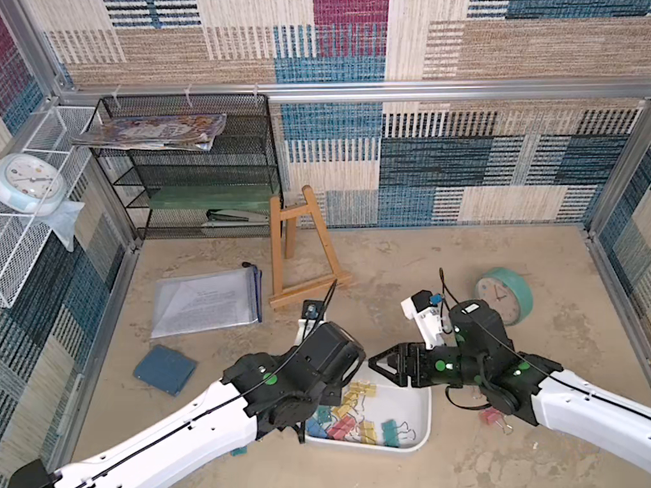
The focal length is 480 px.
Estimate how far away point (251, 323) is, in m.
1.047
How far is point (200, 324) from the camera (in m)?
1.046
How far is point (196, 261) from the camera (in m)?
1.176
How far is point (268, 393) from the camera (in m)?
0.514
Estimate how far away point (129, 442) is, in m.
0.461
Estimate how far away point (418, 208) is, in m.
1.221
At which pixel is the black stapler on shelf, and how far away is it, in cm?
(215, 213), 112.1 cm
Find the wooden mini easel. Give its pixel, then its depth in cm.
(304, 262), 116.9 cm
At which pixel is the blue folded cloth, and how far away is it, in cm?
(160, 362), 98.1 cm
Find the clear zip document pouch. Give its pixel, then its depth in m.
(185, 305), 1.081 m
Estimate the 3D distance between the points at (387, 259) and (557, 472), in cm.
56.9
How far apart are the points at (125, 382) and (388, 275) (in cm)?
60.6
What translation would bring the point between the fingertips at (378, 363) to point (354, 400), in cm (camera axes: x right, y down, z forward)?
-3.7, 9.5, 12.9
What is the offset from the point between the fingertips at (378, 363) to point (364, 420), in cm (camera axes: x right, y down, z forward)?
-1.8, 12.6, 10.6
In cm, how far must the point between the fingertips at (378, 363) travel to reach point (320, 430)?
18.7
